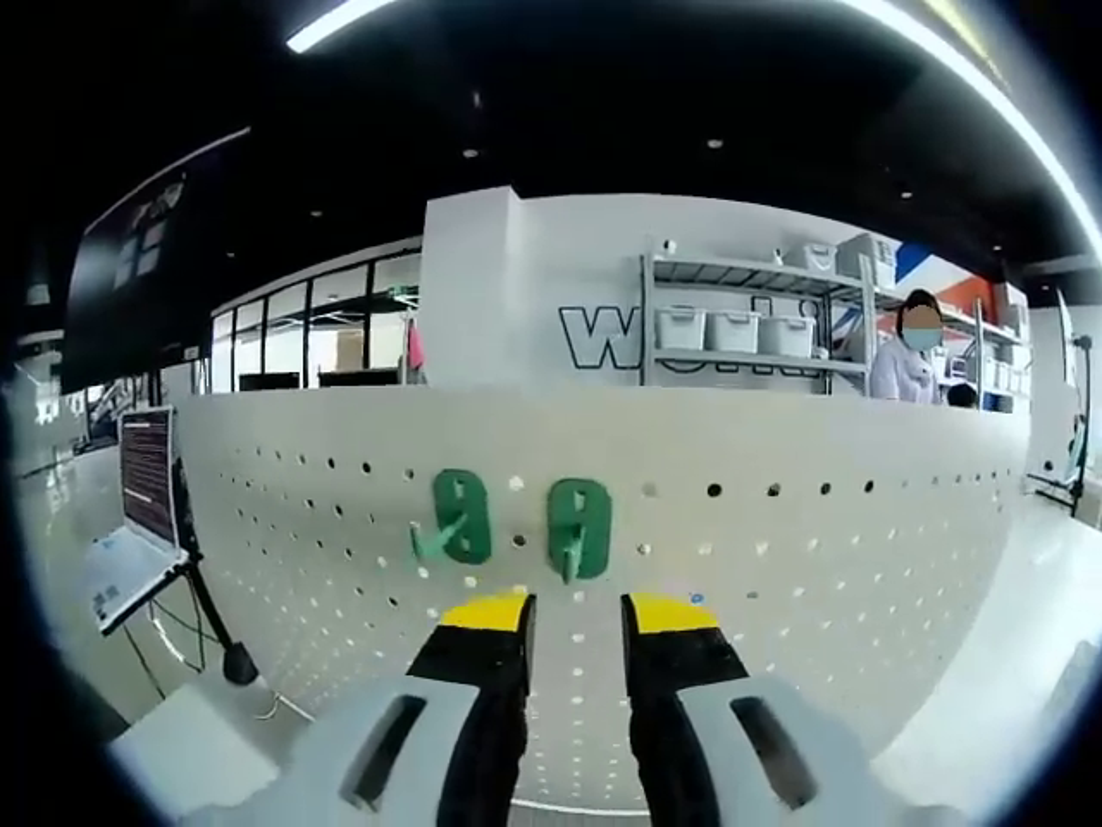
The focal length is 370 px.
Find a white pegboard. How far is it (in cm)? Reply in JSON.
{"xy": [844, 578], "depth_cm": 12.8}
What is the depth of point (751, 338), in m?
1.883
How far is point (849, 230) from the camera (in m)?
2.104
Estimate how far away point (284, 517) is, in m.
0.170
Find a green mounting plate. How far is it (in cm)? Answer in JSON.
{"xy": [579, 503], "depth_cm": 13.9}
